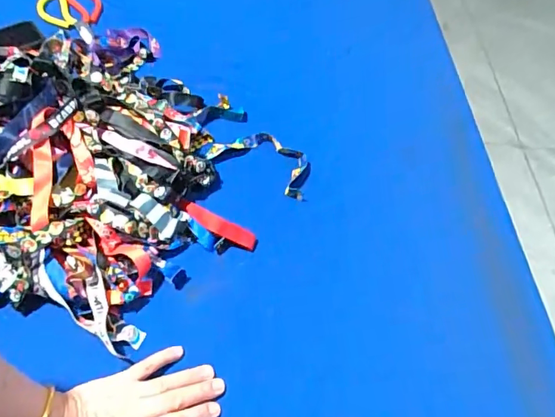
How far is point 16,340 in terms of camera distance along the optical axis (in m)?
0.505

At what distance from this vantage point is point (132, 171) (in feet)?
1.909

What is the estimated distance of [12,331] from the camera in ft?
1.657

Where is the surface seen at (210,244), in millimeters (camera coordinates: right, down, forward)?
(-88, 46, 591)

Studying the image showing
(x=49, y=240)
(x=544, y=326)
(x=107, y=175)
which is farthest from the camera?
(x=544, y=326)

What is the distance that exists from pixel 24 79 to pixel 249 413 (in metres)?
0.532

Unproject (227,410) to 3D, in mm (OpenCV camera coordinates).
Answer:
(-64, 254, 578)

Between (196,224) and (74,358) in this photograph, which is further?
(196,224)

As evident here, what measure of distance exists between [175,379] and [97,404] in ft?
0.258

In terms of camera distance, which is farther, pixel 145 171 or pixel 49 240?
pixel 145 171

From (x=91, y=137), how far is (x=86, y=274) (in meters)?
0.194

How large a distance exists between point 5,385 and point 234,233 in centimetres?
28.9

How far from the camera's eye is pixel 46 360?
19.85 inches

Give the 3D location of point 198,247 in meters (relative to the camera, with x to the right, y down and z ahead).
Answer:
(-0.104, 0.050, 0.586)

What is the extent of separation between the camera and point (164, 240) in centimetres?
57.0

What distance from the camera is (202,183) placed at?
2.048 ft

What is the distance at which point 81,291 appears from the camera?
50.2cm

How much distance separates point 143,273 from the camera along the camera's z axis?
0.544 meters

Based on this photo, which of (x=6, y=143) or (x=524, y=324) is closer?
(x=6, y=143)

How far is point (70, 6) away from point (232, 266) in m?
0.610

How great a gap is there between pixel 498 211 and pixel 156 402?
0.640 meters

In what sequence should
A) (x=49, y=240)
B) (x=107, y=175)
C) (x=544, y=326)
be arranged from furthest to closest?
(x=544, y=326) > (x=107, y=175) > (x=49, y=240)

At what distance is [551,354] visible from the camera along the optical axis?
2.201ft
